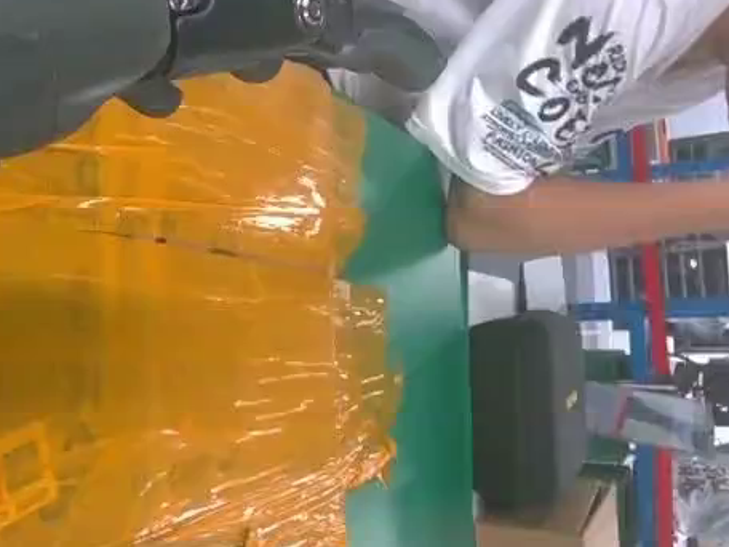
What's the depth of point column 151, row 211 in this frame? ~34.1 centimetres.
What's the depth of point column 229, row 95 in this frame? ~41.2 centimetres.
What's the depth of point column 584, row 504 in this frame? ~85.9 centimetres.
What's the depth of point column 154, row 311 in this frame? ~34.0 centimetres.
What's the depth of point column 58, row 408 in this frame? ~28.1 centimetres.
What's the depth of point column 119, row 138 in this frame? ~32.2 centimetres.
